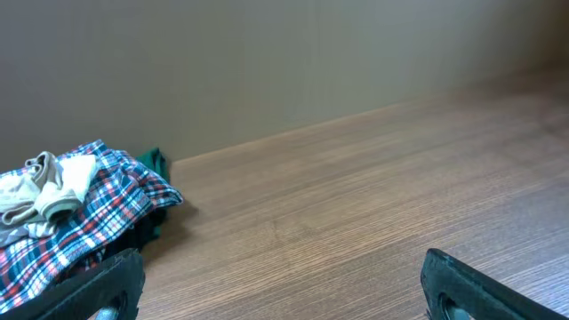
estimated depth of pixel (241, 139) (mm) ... 626
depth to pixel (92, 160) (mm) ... 384
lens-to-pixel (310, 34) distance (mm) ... 567
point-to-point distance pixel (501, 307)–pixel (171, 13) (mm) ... 559
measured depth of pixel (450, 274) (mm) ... 80
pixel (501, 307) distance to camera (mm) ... 62
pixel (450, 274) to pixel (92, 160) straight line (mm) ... 431
